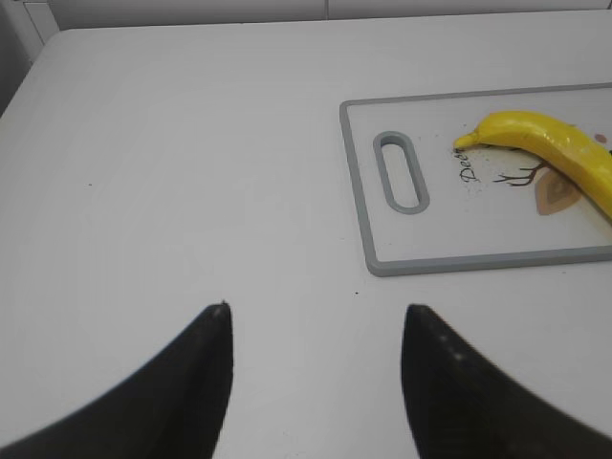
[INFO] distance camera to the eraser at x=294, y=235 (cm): not in this picture
[INFO] distance from camera to point x=45, y=385 (cm): 33.8
